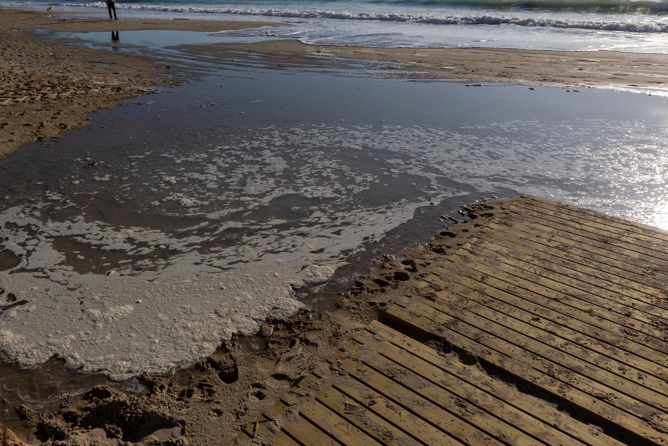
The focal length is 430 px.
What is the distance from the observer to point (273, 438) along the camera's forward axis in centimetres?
285

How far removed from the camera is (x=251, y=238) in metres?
5.66

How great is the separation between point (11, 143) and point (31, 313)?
5746 mm

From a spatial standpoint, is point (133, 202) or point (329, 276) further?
point (133, 202)

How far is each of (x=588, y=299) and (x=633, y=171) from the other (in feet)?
17.6

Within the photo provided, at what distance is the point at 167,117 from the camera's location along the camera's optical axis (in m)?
10.1

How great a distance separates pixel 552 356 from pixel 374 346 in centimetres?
147

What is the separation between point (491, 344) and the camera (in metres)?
3.99

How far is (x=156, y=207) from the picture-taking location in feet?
20.1

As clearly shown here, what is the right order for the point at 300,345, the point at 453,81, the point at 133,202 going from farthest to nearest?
the point at 453,81, the point at 133,202, the point at 300,345

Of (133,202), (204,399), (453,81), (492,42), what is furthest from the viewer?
(492,42)

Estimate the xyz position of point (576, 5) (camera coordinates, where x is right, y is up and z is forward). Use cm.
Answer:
(2509, 2300, 5046)

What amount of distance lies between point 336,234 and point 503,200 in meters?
3.04

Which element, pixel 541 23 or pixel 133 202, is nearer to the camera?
pixel 133 202

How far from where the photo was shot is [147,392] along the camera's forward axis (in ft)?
10.9

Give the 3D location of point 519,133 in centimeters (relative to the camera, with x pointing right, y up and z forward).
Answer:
(423, 209, 1093)

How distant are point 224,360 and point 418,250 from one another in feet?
9.98

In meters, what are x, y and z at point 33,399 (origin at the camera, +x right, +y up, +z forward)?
(-2.37, -1.39, 3.09)

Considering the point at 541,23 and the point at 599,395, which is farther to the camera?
the point at 541,23

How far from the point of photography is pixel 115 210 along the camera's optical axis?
591 centimetres

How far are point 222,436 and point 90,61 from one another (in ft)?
58.3

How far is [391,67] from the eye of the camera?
18.3 metres

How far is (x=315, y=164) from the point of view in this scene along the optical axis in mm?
8198
